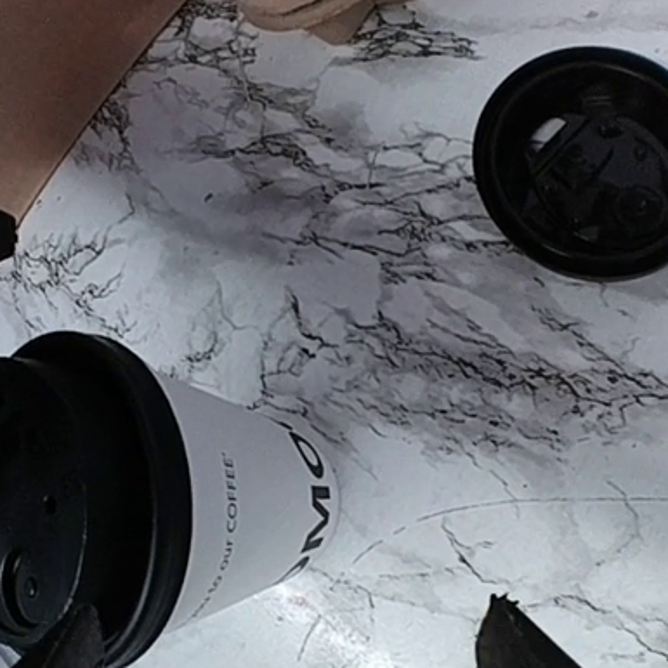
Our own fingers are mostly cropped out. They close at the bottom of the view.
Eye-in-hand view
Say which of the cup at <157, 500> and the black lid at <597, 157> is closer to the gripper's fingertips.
the cup
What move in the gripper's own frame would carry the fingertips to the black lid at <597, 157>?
right by 11.5 cm; up by 6.3 cm; forward by 14.0 cm
